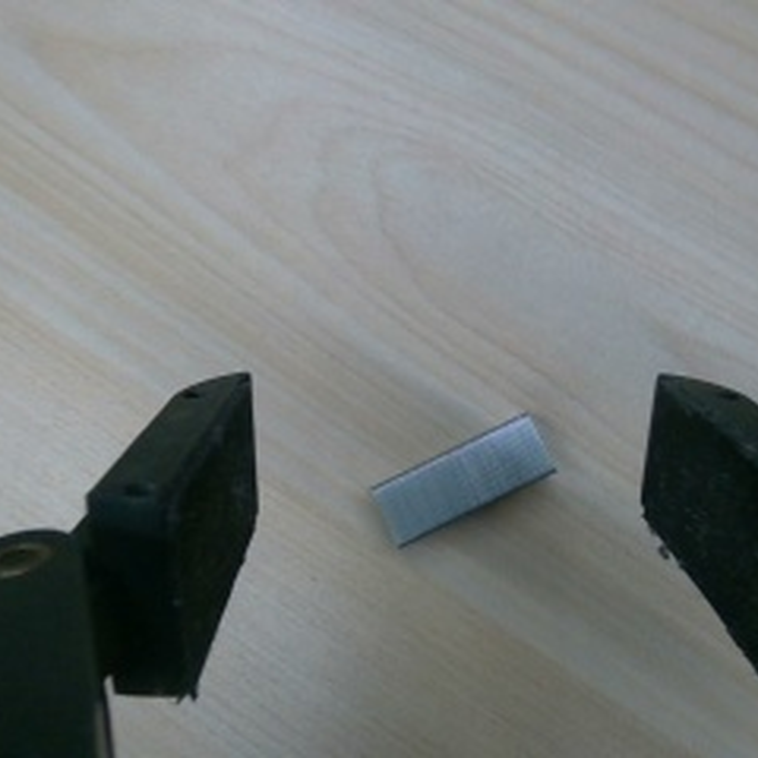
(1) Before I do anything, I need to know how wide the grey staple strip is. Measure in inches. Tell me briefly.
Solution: Best guess: 0.4 in.
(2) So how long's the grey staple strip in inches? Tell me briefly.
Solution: My estimate is 1.3 in.
